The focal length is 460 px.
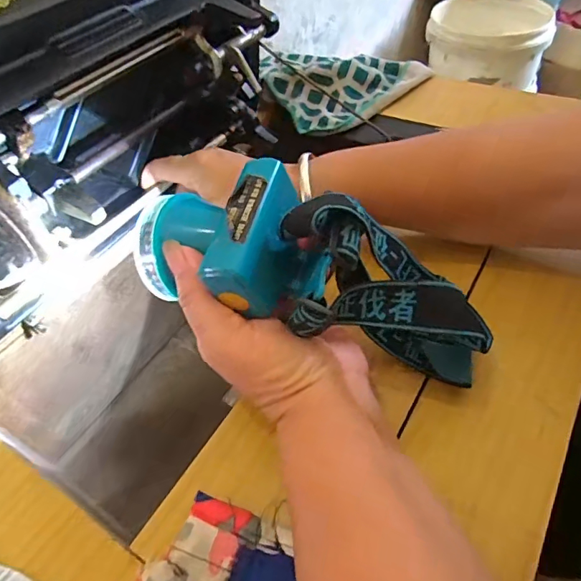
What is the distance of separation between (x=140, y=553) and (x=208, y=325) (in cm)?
11.9

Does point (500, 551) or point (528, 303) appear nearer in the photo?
point (500, 551)

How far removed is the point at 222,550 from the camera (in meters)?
0.225

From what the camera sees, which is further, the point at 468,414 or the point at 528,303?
the point at 528,303

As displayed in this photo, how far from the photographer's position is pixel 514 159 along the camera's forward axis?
0.860 feet

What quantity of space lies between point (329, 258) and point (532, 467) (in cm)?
15.6

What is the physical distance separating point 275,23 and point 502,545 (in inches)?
15.88

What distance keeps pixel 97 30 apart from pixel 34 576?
0.296 metres

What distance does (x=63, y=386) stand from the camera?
471 millimetres

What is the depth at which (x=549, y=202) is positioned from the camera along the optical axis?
0.876 ft

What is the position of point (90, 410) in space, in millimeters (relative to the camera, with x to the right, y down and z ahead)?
(-216, 128, 503)

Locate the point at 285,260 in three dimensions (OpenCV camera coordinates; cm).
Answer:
(-0.2, -1.4, 20.2)

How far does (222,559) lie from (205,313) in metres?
0.117

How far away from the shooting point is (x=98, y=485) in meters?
0.466

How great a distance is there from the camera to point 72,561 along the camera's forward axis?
0.232 meters

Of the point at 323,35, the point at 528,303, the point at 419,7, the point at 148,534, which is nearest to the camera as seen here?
the point at 148,534

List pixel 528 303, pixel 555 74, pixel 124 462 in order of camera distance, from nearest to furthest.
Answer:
pixel 528 303 < pixel 124 462 < pixel 555 74

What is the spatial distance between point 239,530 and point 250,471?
0.092 ft

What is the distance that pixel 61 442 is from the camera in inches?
19.01

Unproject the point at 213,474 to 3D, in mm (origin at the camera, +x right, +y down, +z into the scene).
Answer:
(-41, 98, 250)

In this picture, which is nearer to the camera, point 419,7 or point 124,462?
point 124,462

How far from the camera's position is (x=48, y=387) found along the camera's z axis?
456 millimetres

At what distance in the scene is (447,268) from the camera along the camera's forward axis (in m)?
0.328
